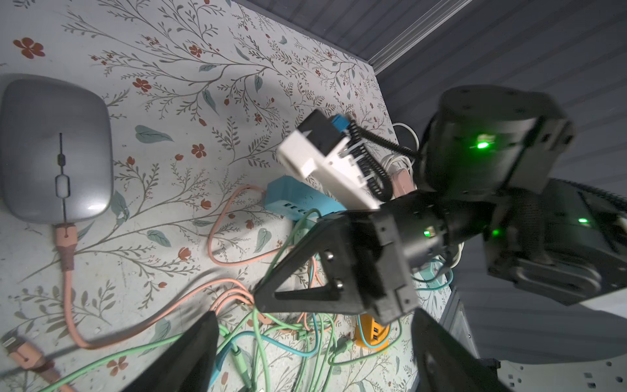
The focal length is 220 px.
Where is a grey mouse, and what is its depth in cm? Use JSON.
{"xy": [56, 149], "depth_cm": 16.1}
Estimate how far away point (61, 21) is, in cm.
20.1
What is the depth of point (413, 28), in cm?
64.2
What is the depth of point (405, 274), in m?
0.132
